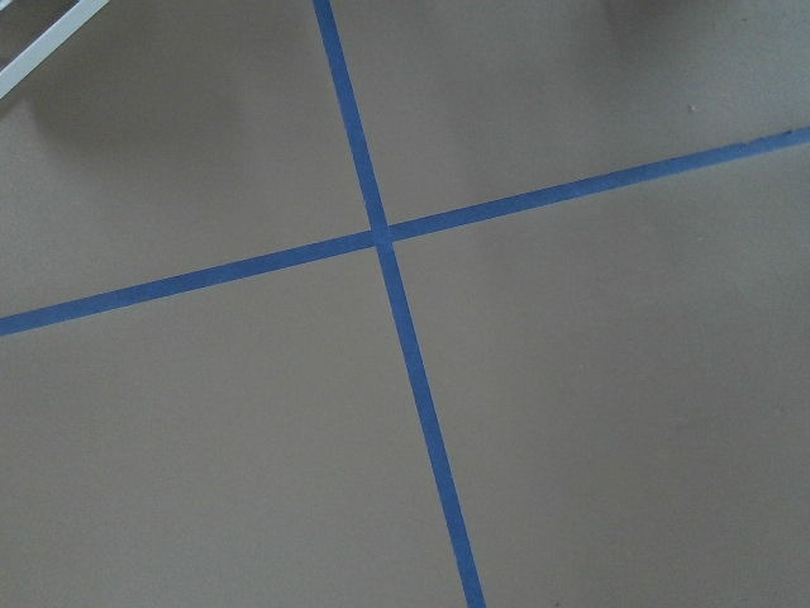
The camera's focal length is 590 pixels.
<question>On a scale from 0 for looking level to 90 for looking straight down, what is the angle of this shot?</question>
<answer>84 deg</answer>
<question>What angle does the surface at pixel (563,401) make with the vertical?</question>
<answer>90 deg</answer>
